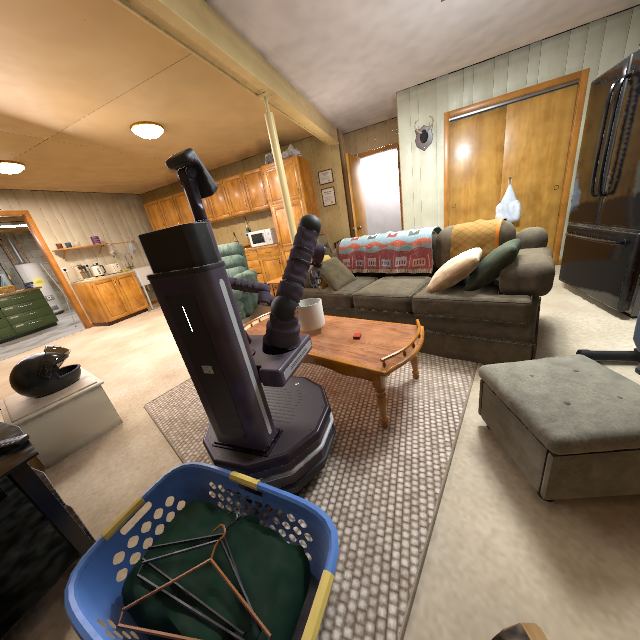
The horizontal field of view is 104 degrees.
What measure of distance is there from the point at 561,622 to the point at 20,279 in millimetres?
10433

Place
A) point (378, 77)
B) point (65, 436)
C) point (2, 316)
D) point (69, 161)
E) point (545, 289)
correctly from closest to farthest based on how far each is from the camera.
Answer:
1. point (545, 289)
2. point (65, 436)
3. point (378, 77)
4. point (69, 161)
5. point (2, 316)

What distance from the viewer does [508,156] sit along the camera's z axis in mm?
3030

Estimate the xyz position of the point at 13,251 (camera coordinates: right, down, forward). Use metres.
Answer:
(-7.939, -1.774, 6.454)

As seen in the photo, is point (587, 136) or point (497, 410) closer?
point (497, 410)

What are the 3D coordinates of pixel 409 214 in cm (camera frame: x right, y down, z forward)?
(129.8, -153.0, 361.3)

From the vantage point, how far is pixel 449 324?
1694mm

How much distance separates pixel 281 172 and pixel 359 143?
2689 millimetres

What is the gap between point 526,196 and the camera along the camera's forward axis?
122.81 inches

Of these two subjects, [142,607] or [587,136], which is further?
[587,136]

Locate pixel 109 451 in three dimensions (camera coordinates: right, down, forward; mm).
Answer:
(-1288, 805, 1524)

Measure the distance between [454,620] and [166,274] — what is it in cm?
127.3

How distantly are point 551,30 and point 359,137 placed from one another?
2413 millimetres

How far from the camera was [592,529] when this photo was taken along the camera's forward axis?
797 mm

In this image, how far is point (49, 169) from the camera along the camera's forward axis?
3443 millimetres

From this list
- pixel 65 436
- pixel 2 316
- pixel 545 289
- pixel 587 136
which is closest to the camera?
pixel 545 289

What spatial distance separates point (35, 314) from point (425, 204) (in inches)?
307.71

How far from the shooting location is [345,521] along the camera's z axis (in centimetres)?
93.9

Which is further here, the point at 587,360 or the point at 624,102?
the point at 624,102

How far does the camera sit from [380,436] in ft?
4.152

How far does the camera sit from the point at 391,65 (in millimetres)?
2535

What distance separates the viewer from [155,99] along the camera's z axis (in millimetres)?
2348

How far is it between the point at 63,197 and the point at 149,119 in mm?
3294
